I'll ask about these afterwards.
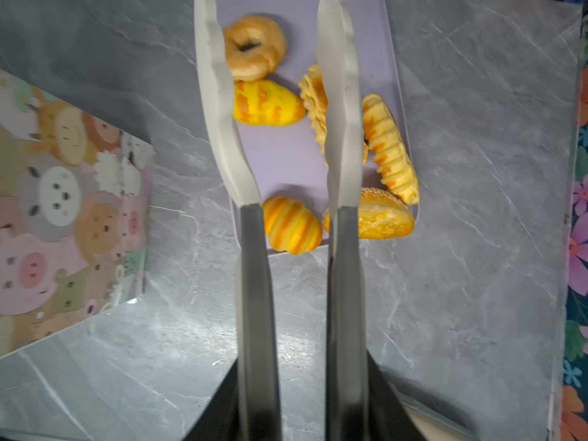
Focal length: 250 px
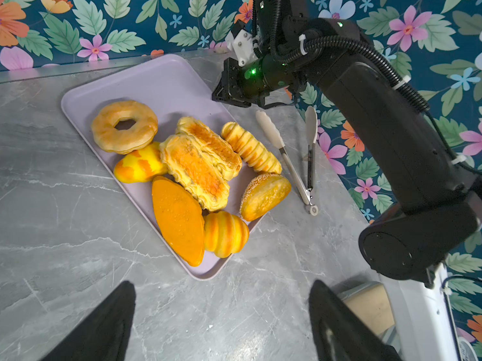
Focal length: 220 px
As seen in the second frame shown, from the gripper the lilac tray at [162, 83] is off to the left.
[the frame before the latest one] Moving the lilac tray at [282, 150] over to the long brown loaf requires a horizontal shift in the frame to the right.
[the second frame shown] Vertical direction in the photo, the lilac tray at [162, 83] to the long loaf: down.
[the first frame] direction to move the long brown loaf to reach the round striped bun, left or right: left
